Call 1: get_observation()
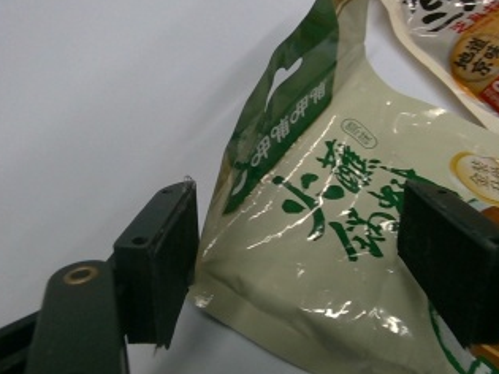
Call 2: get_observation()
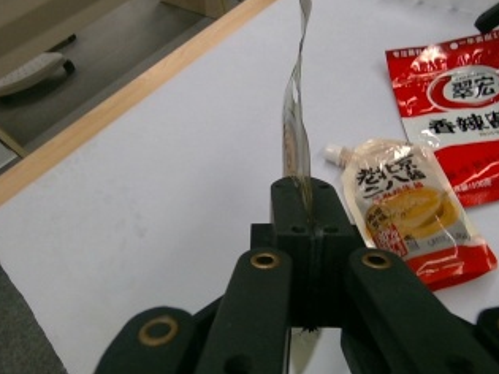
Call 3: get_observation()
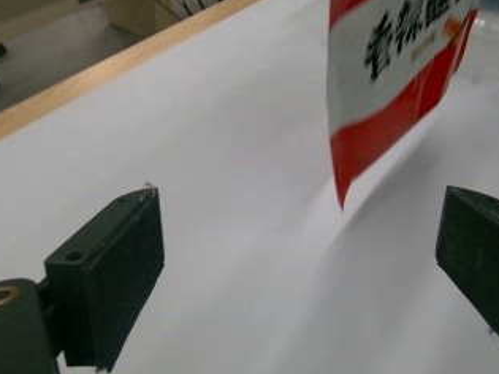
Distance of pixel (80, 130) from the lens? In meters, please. 0.355 metres
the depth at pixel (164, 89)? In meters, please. 0.391 metres
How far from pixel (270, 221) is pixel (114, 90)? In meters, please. 0.256 metres
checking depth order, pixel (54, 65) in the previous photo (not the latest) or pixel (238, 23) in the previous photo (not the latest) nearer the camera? pixel (238, 23) in the previous photo (not the latest)
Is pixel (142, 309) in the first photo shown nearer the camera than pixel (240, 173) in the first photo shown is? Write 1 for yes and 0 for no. 1
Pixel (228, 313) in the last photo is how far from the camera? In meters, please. 0.219 metres
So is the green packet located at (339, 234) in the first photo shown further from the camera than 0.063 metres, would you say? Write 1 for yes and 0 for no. 1
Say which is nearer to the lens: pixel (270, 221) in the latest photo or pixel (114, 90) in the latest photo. pixel (270, 221) in the latest photo
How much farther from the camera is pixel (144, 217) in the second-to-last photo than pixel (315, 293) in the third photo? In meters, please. 0.152 metres
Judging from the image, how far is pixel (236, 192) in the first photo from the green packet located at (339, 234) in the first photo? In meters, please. 0.042 metres
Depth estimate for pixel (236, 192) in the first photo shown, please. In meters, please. 0.132 metres
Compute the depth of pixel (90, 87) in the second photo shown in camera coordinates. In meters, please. 1.679 metres
